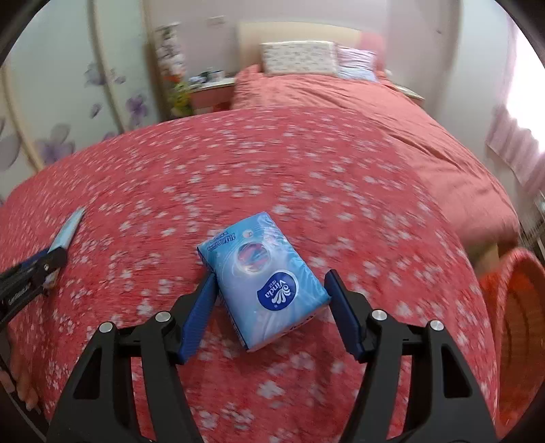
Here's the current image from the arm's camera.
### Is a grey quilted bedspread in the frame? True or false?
false

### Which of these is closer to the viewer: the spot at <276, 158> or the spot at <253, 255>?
the spot at <253, 255>

